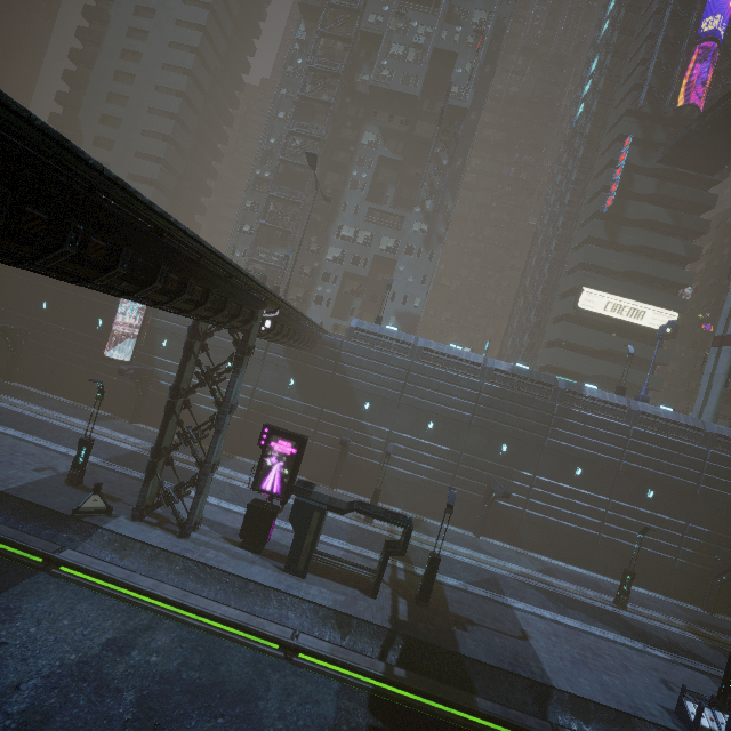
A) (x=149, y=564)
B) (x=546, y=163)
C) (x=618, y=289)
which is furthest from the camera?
(x=546, y=163)

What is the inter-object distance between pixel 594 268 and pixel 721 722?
3885 cm

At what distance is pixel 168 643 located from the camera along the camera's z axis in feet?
42.1

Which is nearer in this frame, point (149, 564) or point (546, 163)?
point (149, 564)

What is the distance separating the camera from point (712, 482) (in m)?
28.4

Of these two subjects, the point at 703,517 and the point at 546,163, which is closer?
the point at 703,517

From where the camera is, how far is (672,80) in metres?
38.5

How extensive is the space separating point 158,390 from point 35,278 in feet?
49.7

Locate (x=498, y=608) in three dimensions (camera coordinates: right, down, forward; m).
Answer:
(7.10, 12.95, 19.50)

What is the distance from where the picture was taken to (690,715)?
14.9 metres

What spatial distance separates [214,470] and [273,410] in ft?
41.9

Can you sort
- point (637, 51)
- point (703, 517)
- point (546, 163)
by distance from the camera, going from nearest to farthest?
point (703, 517) < point (637, 51) < point (546, 163)

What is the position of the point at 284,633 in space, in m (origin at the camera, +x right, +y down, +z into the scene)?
(-3.06, 10.19, 13.91)

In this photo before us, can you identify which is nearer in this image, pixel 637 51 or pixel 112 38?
pixel 637 51

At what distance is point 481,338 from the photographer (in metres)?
68.3

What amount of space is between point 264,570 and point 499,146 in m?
79.7

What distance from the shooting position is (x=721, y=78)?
4125 cm

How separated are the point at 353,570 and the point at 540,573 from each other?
632 inches

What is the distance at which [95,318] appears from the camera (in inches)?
1270

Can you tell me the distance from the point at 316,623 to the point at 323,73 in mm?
53996

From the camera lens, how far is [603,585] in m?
26.9

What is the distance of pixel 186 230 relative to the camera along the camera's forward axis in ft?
28.4

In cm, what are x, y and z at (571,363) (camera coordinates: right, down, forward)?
(2286, -19, 4053)
